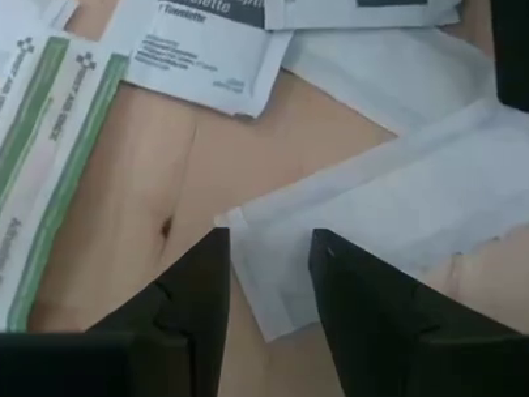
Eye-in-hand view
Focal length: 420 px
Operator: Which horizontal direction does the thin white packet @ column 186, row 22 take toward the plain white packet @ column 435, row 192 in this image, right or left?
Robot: Right.
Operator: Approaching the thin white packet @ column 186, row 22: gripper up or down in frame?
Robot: Up.
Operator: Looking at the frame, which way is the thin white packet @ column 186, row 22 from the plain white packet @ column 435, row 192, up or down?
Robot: Up.
